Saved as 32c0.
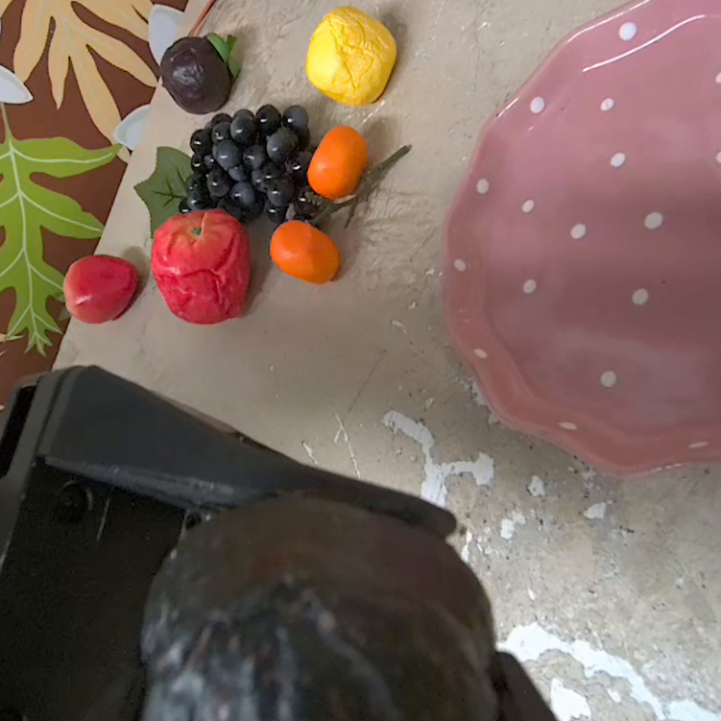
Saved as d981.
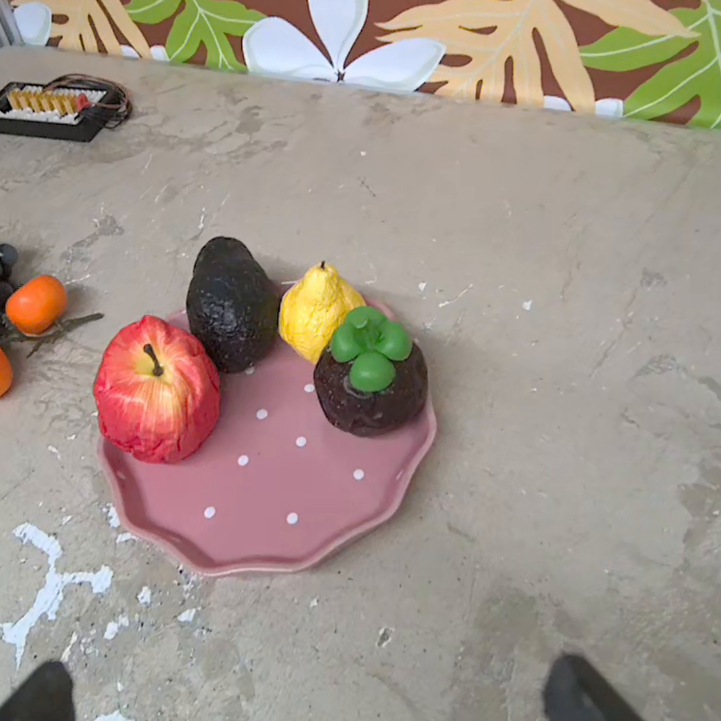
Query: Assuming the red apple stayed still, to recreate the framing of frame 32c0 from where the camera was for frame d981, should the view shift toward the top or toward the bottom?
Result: toward the bottom
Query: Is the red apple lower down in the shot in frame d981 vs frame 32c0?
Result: yes
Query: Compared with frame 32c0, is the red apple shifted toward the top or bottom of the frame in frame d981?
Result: bottom
